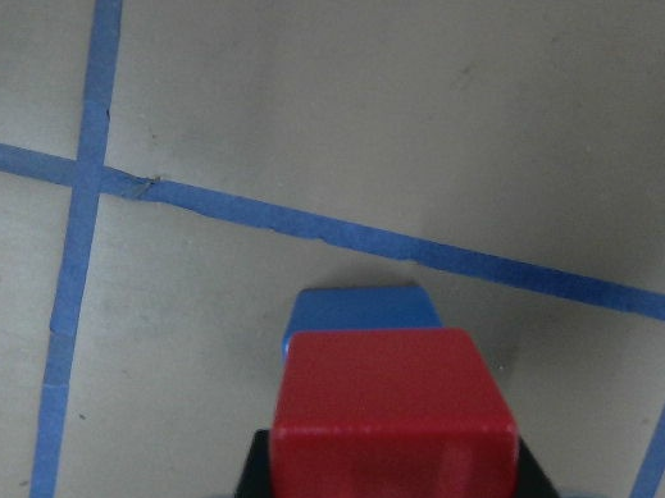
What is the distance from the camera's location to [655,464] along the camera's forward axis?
237 mm

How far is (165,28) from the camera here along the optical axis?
20.5cm

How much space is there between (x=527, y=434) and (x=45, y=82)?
22.3cm

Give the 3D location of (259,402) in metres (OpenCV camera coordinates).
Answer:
(-0.029, 0.060, 0.235)

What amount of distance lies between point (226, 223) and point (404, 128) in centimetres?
7.3

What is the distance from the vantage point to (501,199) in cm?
21.5

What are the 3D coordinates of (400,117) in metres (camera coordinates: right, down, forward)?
(0.024, -0.047, 0.210)

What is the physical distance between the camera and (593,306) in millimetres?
223

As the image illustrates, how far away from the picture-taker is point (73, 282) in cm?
22.6

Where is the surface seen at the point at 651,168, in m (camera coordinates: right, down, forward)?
(0.114, -0.029, 0.212)

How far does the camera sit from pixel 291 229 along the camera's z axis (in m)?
0.219

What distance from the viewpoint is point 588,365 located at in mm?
228

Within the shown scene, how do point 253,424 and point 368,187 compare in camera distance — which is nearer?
point 368,187

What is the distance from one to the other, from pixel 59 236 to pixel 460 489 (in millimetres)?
170

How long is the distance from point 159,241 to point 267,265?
0.041 meters

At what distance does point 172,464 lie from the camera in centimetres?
24.1

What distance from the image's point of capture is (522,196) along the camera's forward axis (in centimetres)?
21.5

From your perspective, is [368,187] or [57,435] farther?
[57,435]

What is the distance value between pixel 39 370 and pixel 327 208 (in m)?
0.130

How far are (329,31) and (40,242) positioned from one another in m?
0.131
